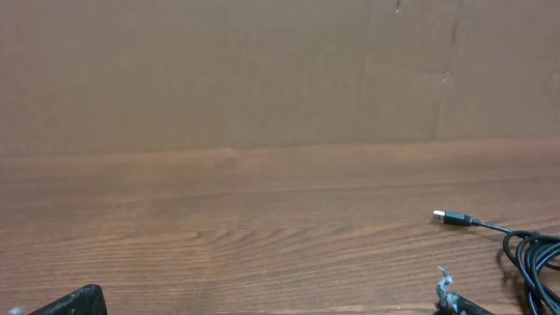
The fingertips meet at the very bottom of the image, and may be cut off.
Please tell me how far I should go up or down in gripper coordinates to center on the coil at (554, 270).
down: 148 millimeters
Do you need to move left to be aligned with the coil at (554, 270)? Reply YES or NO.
NO
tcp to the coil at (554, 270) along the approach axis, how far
190 millimeters
